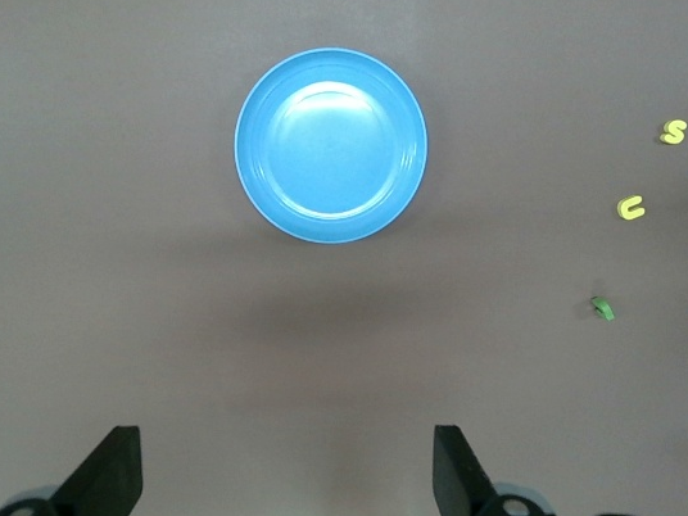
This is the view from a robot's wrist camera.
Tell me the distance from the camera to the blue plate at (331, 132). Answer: 524 millimetres
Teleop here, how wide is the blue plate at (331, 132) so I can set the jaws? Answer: 197 millimetres
